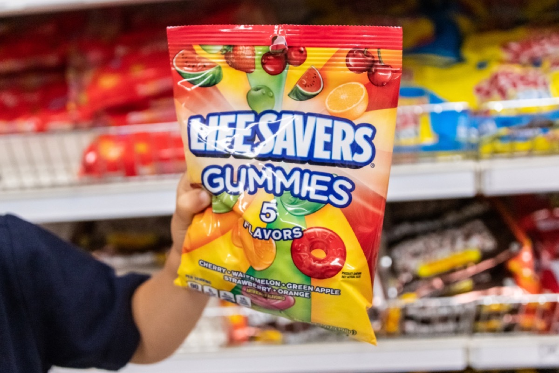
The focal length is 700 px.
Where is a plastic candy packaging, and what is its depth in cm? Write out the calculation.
Pixel: (288, 163)
Endpoints: (279, 27), (297, 320)
Size in pixels = sqrt((297 - 279)**2 + (320 - 27)**2) = 294 px
Physical size ~ 21.9 cm
Depth = focal length * physical size / size in pixels = 700 * 21.9 / 294 = 52.1 cm
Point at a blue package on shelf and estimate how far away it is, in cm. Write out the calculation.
Pixel: (432, 126)
Endpoints: (398, 113), (474, 141)
Size in pixels = sqrt((474 - 398)**2 + (141 - 113)**2) = 81 px
Physical size ~ 8.3 cm
Depth = focal length * physical size / size in pixels = 700 * 8.3 / 81 = 71.7 cm
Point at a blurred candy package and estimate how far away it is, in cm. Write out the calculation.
Pixel: (456, 252)
Endpoints: (381, 259), (531, 245)
Size in pixels = sqrt((531 - 381)**2 + (259 - 245)**2) = 151 px
Physical size ~ 17.4 cm
Depth = focal length * physical size / size in pixels = 700 * 17.4 / 151 = 80.7 cm
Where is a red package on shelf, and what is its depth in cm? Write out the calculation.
Pixel: (133, 154)
Endpoints: (82, 159), (182, 151)
Size in pixels = sqrt((182 - 82)**2 + (159 - 151)**2) = 100 px
Physical size ~ 10.6 cm
Depth = focal length * physical size / size in pixels = 700 * 10.6 / 100 = 74.2 cm
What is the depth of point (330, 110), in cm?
51.2
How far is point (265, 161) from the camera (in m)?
0.523
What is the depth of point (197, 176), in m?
0.540
